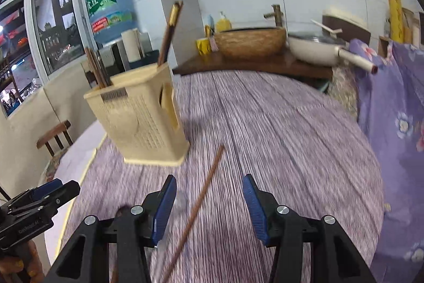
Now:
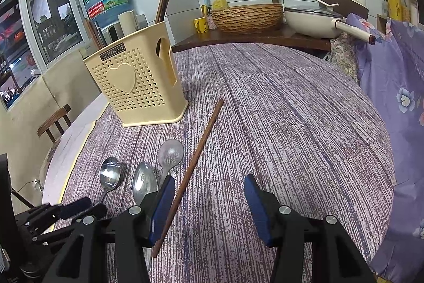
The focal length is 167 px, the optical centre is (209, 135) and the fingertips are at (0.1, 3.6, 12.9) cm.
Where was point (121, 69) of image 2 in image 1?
[122, 112]
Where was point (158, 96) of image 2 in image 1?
[160, 140]
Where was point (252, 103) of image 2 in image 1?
[252, 151]
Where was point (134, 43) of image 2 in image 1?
[137, 91]
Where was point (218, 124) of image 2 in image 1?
[218, 172]
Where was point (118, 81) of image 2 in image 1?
[120, 122]
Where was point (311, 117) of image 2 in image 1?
[307, 168]
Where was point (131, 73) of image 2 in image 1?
[133, 117]
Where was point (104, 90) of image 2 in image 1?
[105, 127]
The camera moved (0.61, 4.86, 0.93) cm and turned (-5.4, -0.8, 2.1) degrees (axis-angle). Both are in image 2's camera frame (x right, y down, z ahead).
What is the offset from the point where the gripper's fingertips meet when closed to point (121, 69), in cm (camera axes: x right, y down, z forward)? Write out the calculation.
Same point in image 1: (122, 112)
Lens distortion: too large to triangulate
Depth ≈ 20.3 cm
Right of the camera ≈ -12.9 cm
Down from the camera ≈ -9.6 cm
From the fingertips = (right, down, depth) - fingertips = (-12.9, -9.6, 20.3) - (0.1, 3.6, 12.9) = (-13.0, -13.2, 7.4) cm
Is that point where the fingertips would close? no
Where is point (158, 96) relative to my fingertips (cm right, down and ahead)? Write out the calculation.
Same point in image 1: (160, 140)
Lens distortion: too large to triangulate
Depth ≈ 23.5 cm
Right of the camera ≈ -7.6 cm
Down from the camera ≈ -5.9 cm
From the fingertips = (right, down, depth) - fingertips = (-7.6, -5.9, 23.5) - (0.1, 3.6, 12.9) = (-7.7, -9.5, 10.6) cm
Is that point where the fingertips would close? no
